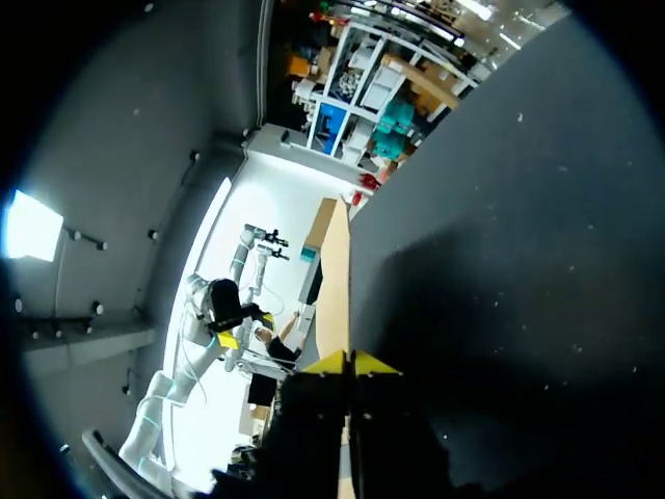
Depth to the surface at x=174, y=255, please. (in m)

Approx. 2.557 m.

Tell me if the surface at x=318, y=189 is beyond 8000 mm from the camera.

No.

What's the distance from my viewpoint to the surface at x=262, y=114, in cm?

Approx. 284.0 cm.

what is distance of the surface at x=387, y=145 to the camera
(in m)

Approx. 2.208 m.

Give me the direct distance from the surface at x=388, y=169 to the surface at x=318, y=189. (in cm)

Approx. 124.8 cm.

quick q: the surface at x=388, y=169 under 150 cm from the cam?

No.

